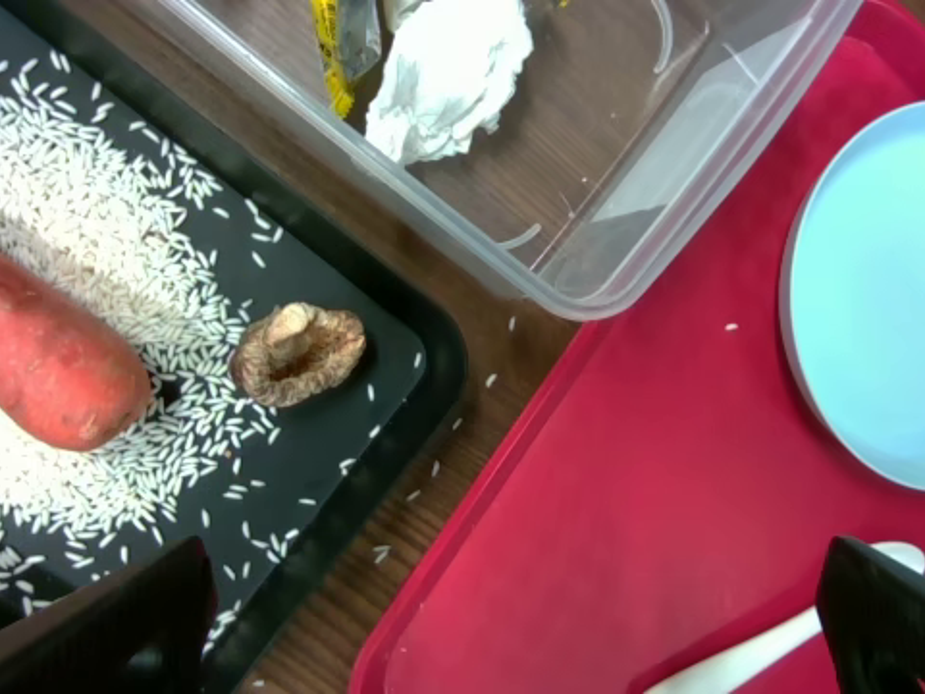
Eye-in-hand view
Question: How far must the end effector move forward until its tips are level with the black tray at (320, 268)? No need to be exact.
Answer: 16cm.

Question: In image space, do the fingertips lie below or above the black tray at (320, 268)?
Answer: Below.

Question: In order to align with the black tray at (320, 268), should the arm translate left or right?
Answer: Left.

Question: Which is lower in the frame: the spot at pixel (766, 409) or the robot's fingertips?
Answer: The robot's fingertips.

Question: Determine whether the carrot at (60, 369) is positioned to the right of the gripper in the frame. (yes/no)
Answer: No.

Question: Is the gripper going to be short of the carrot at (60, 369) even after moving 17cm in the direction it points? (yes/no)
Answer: No.

